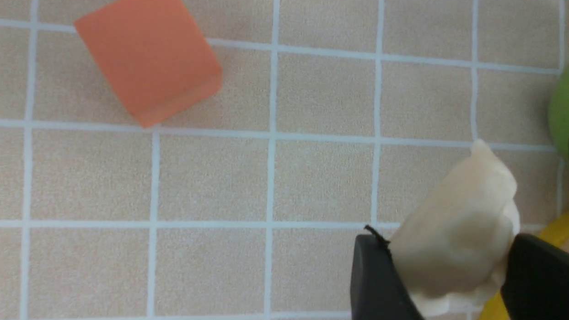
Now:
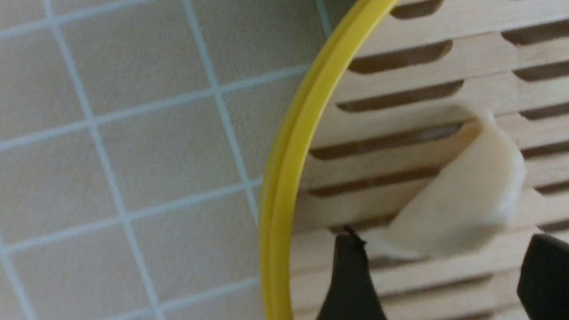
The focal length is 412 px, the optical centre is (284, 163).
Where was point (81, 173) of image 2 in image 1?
[338, 250]
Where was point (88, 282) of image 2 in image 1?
out of view
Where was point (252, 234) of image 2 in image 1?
out of view
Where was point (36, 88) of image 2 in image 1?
[327, 172]
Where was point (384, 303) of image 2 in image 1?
on the gripper
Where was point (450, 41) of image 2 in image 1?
out of view
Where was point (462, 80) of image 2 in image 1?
out of view
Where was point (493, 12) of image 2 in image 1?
out of view
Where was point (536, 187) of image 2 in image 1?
out of view
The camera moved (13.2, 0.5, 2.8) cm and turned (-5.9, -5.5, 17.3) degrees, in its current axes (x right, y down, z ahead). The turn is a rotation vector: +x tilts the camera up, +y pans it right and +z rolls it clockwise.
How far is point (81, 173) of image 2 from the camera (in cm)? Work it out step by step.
Same point in image 1: (338, 250)
Lens distortion: small
Without the rotation = (338, 250) rotated by (5.9, 5.5, -17.3) degrees = (395, 182)
Parallax in x = 395 − 81 = 314 px
Pixels from centre = 395 − 284 = 111 px
Depth = (focal length × move right − pixels from centre × move ahead) / parallax = (412 × 13.2 − 111 × 2.8) / 314 = (5438.4 − 310.8) / 314 = 5127.6 / 314 = 16.3 cm
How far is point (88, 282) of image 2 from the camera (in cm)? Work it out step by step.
Same point in image 1: out of view, so can't triangulate
Estimated depth ≈ 16.8 cm
